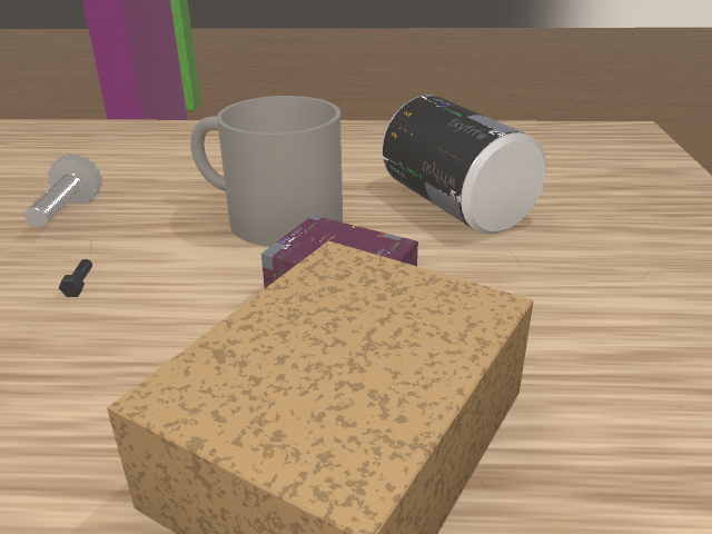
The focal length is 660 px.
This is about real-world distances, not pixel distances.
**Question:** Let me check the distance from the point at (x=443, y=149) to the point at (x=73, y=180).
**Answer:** 280 mm

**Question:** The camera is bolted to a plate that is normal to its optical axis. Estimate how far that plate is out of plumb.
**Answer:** 31°

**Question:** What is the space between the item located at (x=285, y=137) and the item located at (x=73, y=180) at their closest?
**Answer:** 79 mm

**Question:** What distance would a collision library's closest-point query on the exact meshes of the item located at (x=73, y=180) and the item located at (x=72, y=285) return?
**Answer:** 56 mm

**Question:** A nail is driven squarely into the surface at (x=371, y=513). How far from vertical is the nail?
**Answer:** 0°

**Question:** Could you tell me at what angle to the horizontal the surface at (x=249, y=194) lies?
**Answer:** 90°

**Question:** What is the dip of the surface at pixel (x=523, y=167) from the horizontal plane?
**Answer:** 90°

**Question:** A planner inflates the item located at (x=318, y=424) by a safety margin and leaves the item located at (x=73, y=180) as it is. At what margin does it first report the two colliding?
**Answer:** 226 mm

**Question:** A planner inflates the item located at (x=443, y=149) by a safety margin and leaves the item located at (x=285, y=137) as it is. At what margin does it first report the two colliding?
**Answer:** 44 mm

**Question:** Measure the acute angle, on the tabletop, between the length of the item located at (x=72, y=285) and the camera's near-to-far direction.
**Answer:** 0°

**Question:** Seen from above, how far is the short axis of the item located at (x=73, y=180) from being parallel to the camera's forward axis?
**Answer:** 88°

